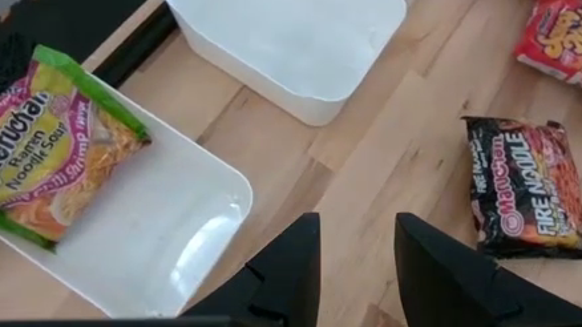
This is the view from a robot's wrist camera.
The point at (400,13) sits 0.401 m from the camera.
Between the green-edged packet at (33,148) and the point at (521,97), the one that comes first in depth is the green-edged packet at (33,148).
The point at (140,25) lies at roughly 0.436 m from the camera.
